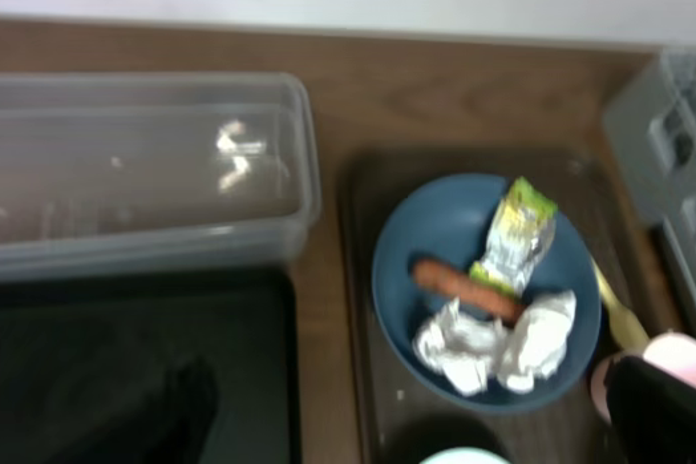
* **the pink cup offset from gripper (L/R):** 21 cm to the right.
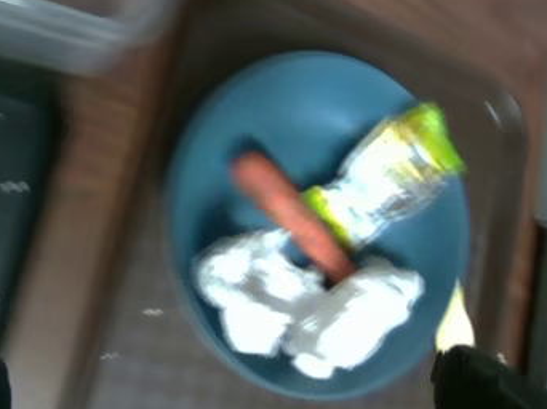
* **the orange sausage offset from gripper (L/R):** 3 cm to the right.
